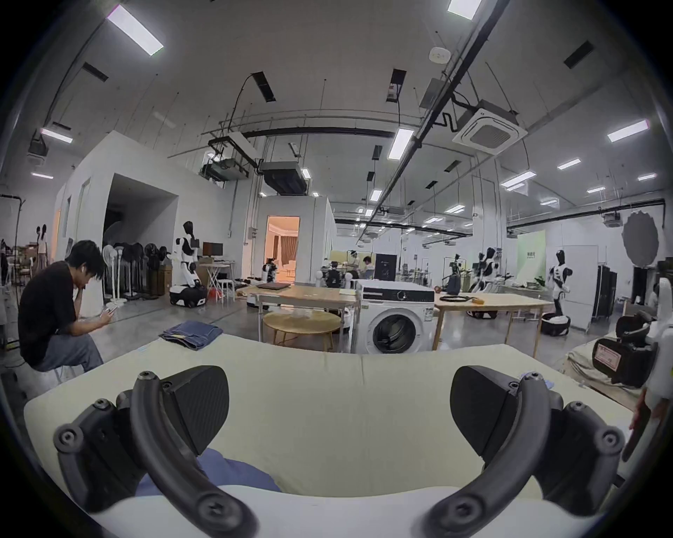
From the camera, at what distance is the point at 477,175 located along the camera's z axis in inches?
216.43

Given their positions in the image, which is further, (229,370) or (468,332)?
(468,332)

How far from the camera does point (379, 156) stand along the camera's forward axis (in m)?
7.054

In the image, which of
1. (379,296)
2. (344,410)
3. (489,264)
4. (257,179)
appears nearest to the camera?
(344,410)

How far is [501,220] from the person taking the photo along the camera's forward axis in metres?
5.257

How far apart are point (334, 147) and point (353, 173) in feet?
7.198

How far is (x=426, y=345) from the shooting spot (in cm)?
146.2

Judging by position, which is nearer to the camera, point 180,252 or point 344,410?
point 344,410

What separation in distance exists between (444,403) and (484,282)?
4.278 metres

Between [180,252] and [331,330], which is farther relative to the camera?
[180,252]

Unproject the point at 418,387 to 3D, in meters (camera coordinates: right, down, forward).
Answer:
(0.313, 0.455, 0.640)

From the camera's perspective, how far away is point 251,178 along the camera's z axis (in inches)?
221.90

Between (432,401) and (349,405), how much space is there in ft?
0.959

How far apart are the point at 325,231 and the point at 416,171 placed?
5.107 metres

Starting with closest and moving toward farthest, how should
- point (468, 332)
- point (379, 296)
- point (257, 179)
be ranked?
point (379, 296), point (468, 332), point (257, 179)

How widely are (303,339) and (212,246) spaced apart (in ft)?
13.026

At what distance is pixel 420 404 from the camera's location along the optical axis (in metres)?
0.538

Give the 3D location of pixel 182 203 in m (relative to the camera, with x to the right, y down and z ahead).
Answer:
(-3.778, -1.613, 3.760)

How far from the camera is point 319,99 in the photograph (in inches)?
161.04

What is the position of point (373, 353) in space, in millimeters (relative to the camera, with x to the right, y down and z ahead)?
(291, 664, 1479)

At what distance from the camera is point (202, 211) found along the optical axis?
4538mm

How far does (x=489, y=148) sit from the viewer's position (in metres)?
2.487

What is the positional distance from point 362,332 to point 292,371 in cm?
83.5
